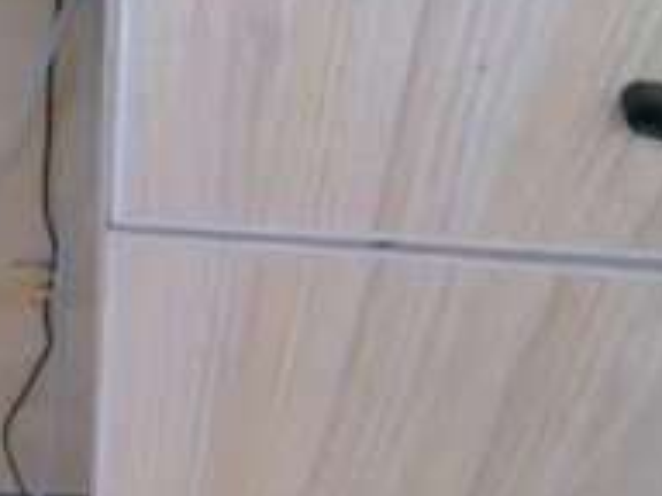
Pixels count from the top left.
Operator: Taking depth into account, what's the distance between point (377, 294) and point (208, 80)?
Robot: Best guess: 110 mm.
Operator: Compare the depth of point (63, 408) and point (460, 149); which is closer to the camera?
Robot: Closer: point (460, 149)
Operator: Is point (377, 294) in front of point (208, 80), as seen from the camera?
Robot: No.
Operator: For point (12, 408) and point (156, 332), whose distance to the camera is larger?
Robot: Point (12, 408) is farther.
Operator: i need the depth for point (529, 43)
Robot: Roughly 376 mm from the viewpoint.
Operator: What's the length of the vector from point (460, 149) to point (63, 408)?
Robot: It's about 845 mm.
